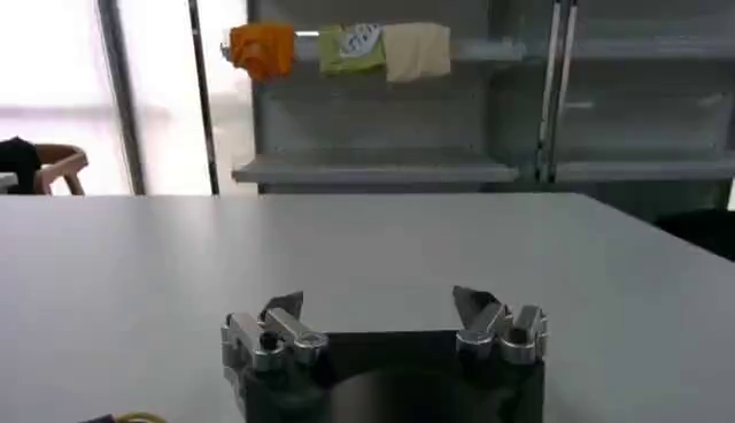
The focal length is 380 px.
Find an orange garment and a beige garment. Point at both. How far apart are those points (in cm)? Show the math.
Orange garment: at (264, 47), depth ≈ 108.0 cm
Beige garment: at (417, 50), depth ≈ 109.0 cm
Gap in the image plane ≈ 43.7 cm
Depth gap = 109.0 − 108.0 = 1.0 cm
Straight-line distance = √(gap in the image plane² + depth gap²) = √(43.7² + 1.0²) = 43.7 cm
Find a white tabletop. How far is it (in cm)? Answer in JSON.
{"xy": [368, 248], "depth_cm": 42.7}
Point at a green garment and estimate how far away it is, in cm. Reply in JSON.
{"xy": [350, 46], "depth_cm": 108.9}
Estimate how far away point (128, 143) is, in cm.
178.9
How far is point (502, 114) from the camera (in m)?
1.45
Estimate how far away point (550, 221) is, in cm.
52.0
